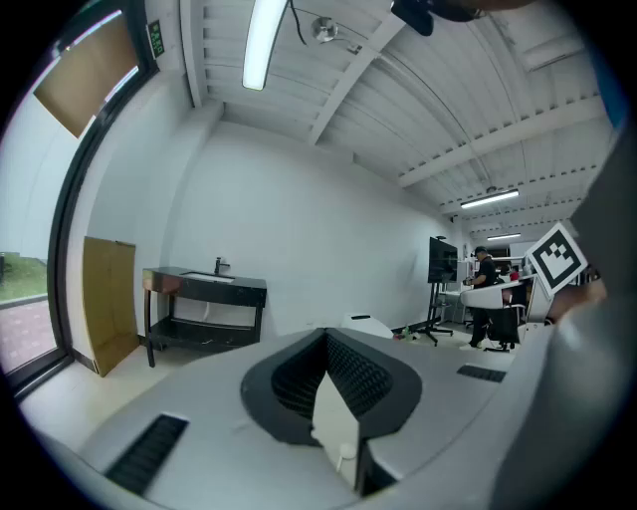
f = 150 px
| farther object (point (295, 296) | point (423, 251)) | point (423, 251) |
| sensor-to-point (309, 255) distance | 184 centimetres |
| camera-to-point (225, 270) distance | 146 centimetres |
| point (400, 331) observed depth | 239 centimetres |
| further back: point (363, 134) or point (404, 225) | point (404, 225) |
| measured distance point (309, 255) to point (400, 331) | 222 centimetres |
